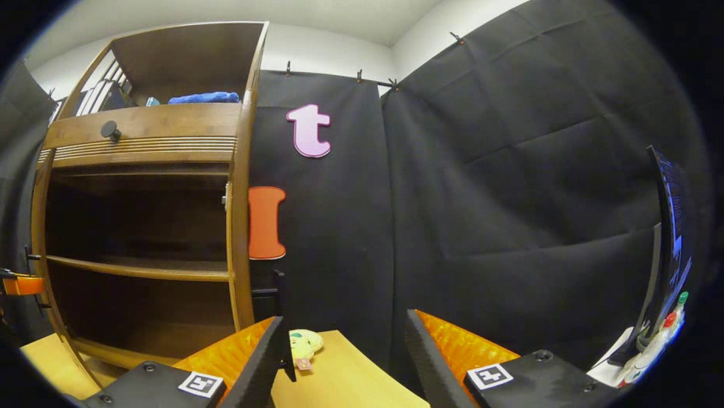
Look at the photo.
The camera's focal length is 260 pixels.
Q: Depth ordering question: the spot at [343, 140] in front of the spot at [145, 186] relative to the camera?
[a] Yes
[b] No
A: b
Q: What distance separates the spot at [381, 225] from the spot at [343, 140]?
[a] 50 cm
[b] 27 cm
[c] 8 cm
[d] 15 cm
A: a
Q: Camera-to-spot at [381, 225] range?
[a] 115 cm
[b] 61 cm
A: a
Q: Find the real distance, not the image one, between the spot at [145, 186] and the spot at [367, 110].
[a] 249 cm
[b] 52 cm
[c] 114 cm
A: c
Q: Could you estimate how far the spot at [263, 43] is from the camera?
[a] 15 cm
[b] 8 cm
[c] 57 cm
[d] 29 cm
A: c
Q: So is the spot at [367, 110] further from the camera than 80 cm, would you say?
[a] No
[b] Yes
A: b
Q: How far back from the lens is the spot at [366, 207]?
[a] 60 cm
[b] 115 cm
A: b
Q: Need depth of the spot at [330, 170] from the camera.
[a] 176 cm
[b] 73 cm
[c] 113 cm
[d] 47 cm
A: c
